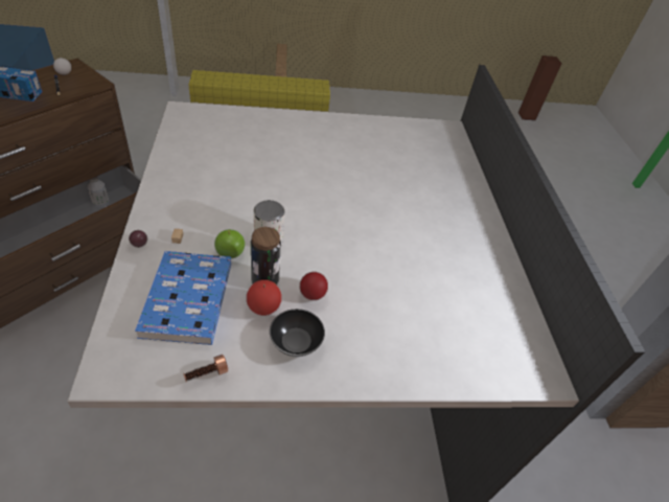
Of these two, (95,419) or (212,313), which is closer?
(212,313)

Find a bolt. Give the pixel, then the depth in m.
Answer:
(209, 368), 0.965 m

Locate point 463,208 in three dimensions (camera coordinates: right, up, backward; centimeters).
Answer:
(37.3, 12.2, -142.9)

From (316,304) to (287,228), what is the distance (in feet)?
0.840

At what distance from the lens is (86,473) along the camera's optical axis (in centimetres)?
169.3

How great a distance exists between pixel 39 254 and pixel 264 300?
1.149 m

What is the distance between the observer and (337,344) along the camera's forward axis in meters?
1.065

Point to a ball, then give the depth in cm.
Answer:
[314, 286], 109.3 cm

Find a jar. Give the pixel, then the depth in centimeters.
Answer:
(266,255), 105.0 centimeters

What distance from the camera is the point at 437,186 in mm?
1487

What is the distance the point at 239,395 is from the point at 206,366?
3.43 inches

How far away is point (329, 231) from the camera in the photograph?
1302mm

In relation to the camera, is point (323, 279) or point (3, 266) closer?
point (323, 279)

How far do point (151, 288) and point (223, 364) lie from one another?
0.258 meters

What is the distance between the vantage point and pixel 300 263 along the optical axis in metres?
1.215

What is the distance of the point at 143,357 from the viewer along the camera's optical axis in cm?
99.4

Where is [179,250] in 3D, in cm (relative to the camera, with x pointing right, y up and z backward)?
(-37.7, 0.1, -120.0)

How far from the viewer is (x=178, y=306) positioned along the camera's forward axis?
105.3cm

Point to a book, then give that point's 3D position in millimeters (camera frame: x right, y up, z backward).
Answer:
(185, 298), at (-323, -103, -1070)

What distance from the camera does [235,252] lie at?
1.163 metres

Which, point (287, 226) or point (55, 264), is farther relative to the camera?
point (55, 264)
